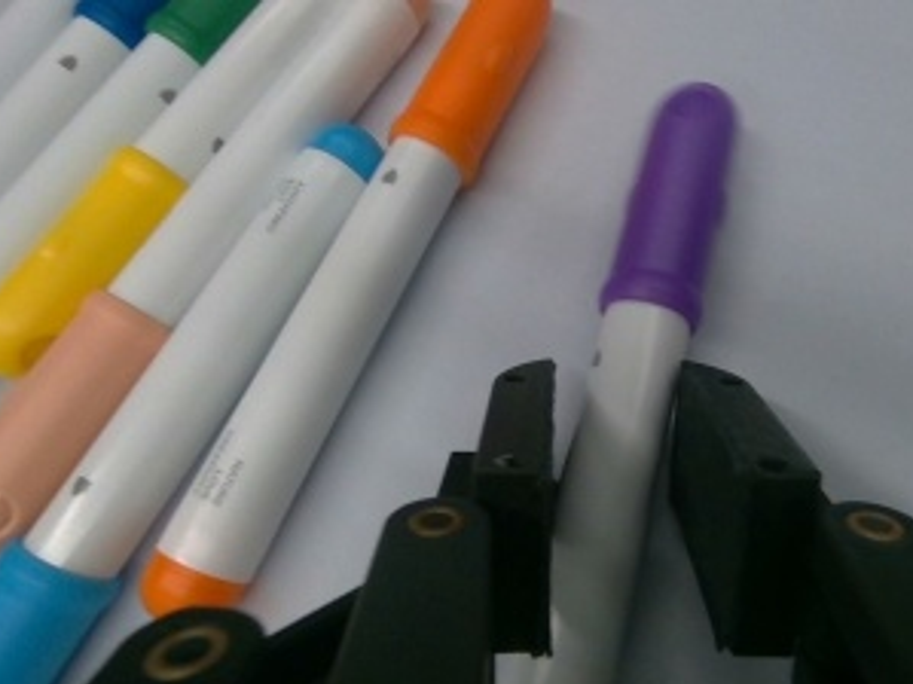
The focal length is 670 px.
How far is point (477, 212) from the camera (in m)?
0.132
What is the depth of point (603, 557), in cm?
8.4
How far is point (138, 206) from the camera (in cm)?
12.5
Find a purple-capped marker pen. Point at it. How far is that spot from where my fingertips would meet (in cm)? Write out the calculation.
Where the fingertips would meet: pixel (601, 405), depth ≈ 11.2 cm
Purple-capped marker pen: pixel (651, 300), depth ≈ 11.4 cm
Forward = object depth - fingertip depth = 11.4 - 11.2 = 0.2 cm
Right of the fingertips ≈ 0.9 cm
Down from the fingertips ≈ -1.8 cm
Straight-line distance = √(forward² + right² + down²) = √(0.2² + 0.9² + (-1.8)²) = 2.0 cm
